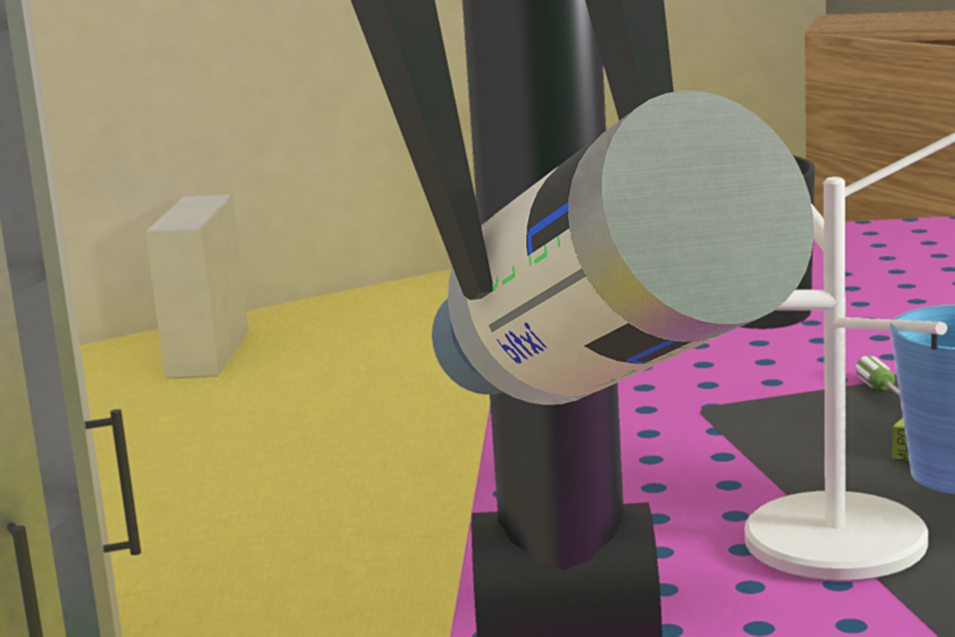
How far from the camera would you say the bottle near <632, 254> is?
A: 0.32 m
B: 0.20 m
C: 0.13 m
A
Distance from camera: which is greater, point <936, 548> or the screwdriver near <876, 374>?
A: point <936, 548>
B: the screwdriver near <876, 374>
B
So how far is the bottle near <632, 254> from the screwdriver near <876, 374>?
A: 0.76 m
B: 1.08 m
C: 1.53 m
B
